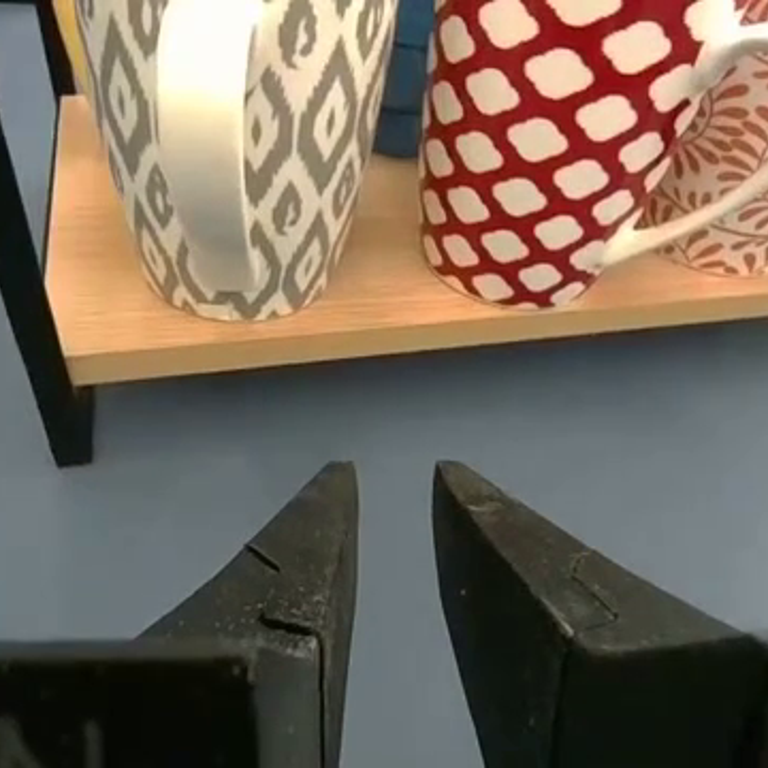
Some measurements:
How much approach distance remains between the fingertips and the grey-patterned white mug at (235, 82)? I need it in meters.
about 0.062 meters
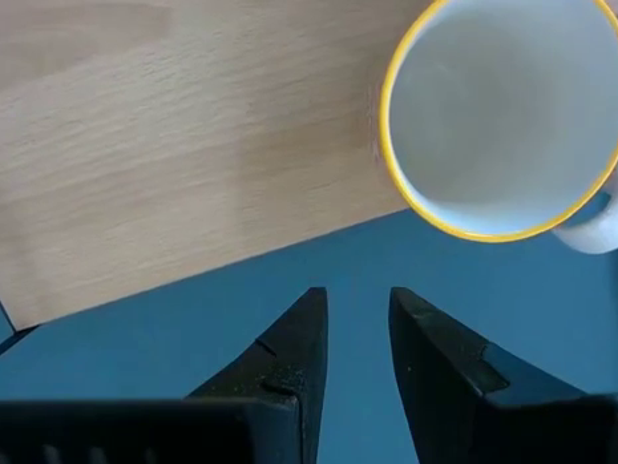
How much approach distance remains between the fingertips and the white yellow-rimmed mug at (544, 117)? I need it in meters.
about 0.072 meters
